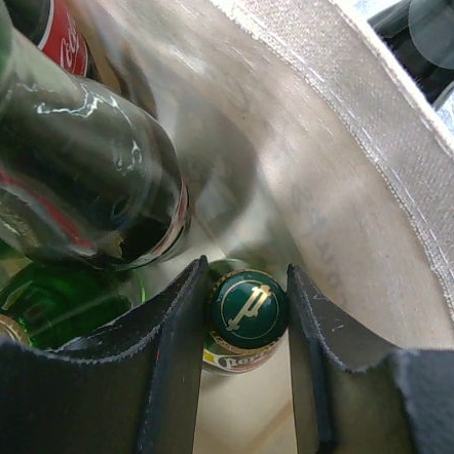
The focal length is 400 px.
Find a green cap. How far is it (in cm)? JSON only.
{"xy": [249, 301], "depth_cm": 13.1}
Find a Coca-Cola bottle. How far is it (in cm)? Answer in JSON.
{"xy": [61, 165], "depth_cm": 7.8}
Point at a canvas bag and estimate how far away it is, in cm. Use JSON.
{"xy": [322, 165], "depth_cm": 10.7}
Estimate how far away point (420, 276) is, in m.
0.103
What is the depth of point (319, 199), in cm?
12.2
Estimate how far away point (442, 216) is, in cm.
8.7
